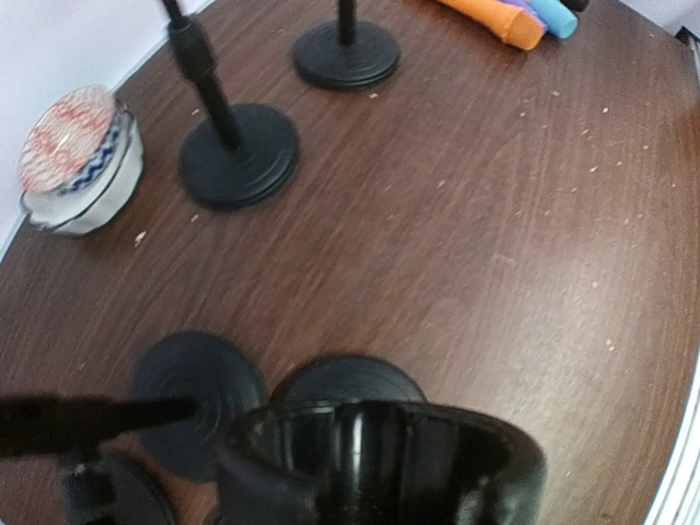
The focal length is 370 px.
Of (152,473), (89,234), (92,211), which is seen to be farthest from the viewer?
(89,234)

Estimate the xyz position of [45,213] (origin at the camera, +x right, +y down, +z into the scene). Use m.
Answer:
(-0.278, -0.053, 0.241)

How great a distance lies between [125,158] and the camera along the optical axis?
26.1 cm

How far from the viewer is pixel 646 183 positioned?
307 millimetres

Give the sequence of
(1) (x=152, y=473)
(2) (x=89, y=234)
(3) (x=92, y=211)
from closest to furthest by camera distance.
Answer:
(1) (x=152, y=473) → (3) (x=92, y=211) → (2) (x=89, y=234)

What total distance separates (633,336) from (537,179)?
168mm

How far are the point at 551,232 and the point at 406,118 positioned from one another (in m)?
0.166

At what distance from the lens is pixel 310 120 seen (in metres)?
0.317

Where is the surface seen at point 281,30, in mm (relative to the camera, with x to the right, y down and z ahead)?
(-91, -283, 358)

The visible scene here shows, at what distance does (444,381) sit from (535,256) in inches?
5.02

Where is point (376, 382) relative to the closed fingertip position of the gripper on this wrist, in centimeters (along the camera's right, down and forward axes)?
(1.1, 2.1, 15.1)

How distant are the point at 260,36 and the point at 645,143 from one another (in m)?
0.466

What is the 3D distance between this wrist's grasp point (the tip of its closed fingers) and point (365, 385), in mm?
152

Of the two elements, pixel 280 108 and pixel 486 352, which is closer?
pixel 486 352

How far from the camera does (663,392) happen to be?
0.811 ft

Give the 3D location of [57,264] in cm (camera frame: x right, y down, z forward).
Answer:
(-29.6, -0.9, 27.8)

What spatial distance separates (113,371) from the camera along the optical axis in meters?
0.252

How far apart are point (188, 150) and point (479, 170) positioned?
0.849 ft

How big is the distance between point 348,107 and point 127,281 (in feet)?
0.831

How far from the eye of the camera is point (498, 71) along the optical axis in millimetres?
342

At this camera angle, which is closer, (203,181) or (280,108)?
(203,181)

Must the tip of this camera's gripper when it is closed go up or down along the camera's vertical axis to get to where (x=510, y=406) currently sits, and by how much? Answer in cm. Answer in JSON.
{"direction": "down", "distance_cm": 4.6}

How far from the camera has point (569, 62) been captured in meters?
0.354

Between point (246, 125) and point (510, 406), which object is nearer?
point (510, 406)

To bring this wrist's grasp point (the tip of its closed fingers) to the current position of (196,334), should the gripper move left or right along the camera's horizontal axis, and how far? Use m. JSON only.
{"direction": "left", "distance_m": 0.120}

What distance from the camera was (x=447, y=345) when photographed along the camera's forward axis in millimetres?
262

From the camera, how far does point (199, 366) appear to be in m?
0.239
